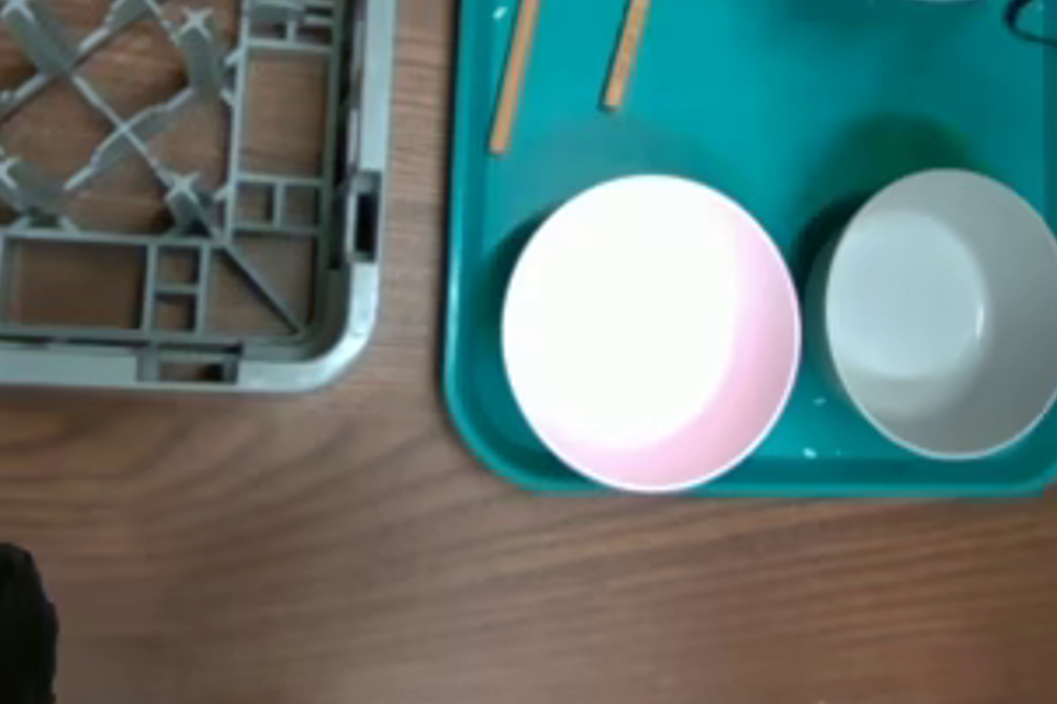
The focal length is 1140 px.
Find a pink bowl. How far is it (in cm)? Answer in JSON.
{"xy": [652, 341], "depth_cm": 46.3}
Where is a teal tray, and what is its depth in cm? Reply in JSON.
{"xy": [817, 85], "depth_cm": 51.9}
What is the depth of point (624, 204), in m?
0.445
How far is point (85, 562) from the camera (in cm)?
41.9
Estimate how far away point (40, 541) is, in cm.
41.5
